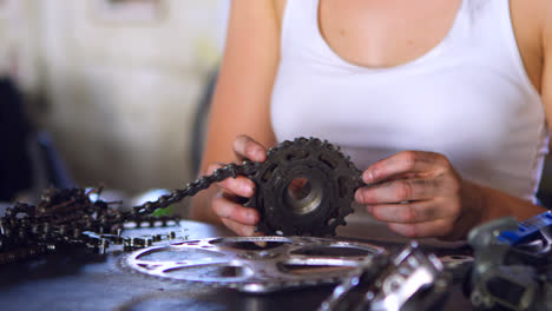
The length of the round metal disc is what? No need to be exact. Tell me briefly.
=> Around 0.19m long.
Before the grasp: does the dark metal cog at (303, 189) fit within a 0.07m grip aperture?
=> Nope
The dark metal cog at (303, 189) or the round metal disc, which one's closer? Tell me briefly.
=> Should be the round metal disc.
